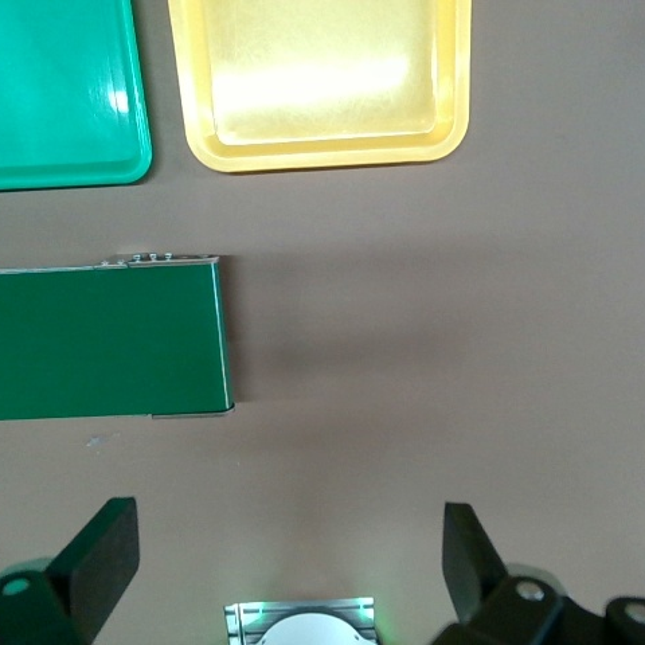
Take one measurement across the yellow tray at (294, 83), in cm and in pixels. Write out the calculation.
Physical size ≈ 26.4 cm
Edges: (180, 86), (468, 86)
Apparent size = 468 - 180 = 288 px
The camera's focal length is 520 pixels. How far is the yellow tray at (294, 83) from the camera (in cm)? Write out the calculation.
Distance from the camera = focal length · physical size / apparent size = 520 · 26.4 / 288 = 47.7 cm
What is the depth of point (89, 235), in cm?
53.7
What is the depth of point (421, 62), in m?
0.490
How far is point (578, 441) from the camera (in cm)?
61.9
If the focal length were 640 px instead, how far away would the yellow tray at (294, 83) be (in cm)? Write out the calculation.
Distance from the camera = focal length · physical size / apparent size = 640 · 26.4 / 288 = 58.7 cm
